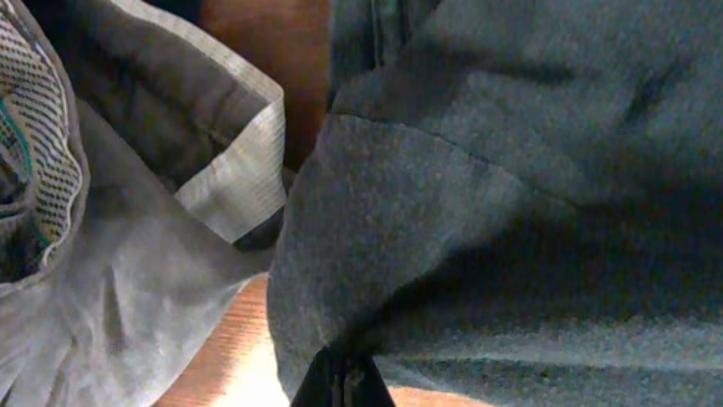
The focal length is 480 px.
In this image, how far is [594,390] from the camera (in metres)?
0.139

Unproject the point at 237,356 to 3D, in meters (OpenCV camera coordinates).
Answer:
(-0.047, 0.058, 0.180)

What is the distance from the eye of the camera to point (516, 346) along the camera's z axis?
13.2 centimetres

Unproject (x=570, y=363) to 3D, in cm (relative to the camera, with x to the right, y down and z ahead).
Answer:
(5.9, 4.6, 13.6)

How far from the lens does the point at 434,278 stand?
13.4cm

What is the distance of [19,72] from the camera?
0.107 metres

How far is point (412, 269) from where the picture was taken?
0.433ft

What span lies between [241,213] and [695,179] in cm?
12.9

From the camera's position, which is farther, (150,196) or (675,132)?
(675,132)

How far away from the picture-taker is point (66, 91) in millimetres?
108

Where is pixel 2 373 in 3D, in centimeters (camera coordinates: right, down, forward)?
(-7.9, 3.7, 10.2)

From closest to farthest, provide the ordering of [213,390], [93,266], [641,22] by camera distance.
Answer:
[93,266] < [641,22] < [213,390]

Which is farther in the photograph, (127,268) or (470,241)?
(470,241)

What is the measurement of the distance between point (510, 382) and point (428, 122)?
0.080m

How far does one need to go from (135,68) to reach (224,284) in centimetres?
6.7

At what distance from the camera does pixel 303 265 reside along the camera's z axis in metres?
0.122

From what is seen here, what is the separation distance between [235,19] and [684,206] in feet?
0.484

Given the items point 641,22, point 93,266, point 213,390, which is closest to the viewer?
point 93,266

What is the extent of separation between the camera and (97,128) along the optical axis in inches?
4.55

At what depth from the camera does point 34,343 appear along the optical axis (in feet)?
0.372

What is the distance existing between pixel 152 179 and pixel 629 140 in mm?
132

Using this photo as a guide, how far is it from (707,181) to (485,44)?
0.075 meters

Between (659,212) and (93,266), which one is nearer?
(93,266)
